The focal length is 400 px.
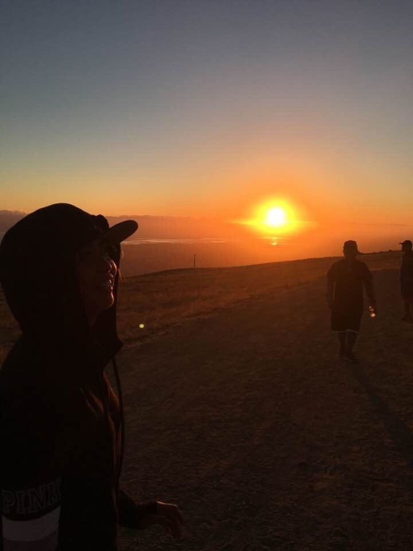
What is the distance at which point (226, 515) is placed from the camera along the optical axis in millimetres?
3852

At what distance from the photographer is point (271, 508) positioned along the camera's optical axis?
390 centimetres

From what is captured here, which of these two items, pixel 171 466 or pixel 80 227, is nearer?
pixel 80 227

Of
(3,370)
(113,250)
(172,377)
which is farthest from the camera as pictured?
(172,377)

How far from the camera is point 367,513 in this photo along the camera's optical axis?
12.3 feet

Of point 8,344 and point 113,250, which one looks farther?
point 8,344

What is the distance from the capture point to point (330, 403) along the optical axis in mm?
6348

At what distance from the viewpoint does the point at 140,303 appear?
22.7 metres

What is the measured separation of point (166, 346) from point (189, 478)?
6449 millimetres

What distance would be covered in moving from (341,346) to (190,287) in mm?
23272

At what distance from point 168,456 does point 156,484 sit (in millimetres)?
596

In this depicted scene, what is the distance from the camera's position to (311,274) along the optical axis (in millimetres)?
33906

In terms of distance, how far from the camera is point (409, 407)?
6.06 meters

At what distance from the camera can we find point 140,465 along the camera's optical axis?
486 cm

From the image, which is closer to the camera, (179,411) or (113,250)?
(113,250)

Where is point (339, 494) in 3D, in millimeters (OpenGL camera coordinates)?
(1344, -2214, -4062)

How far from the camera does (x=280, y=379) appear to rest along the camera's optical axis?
25.0 feet

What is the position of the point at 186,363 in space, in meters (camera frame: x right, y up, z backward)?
(-0.45, -2.00, -9.12)

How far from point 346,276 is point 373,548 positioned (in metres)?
5.23

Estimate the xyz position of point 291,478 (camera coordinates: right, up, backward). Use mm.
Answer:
(924, -2214, -4383)

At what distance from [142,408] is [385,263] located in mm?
32139

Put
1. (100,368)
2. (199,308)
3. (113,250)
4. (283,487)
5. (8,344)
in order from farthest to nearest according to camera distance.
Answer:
(199,308) → (8,344) → (283,487) → (113,250) → (100,368)

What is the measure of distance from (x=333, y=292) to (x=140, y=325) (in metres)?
8.00
